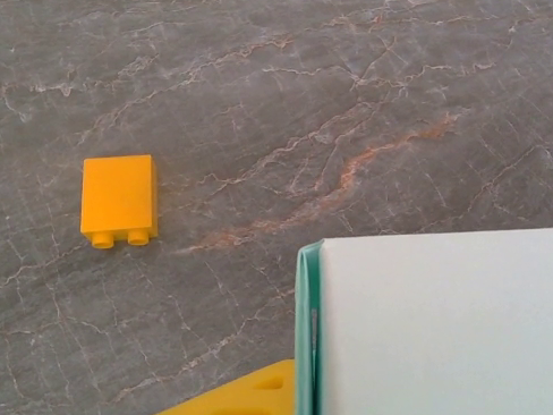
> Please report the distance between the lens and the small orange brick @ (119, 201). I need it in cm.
20.9 centimeters or so.
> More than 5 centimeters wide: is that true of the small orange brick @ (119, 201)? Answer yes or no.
no
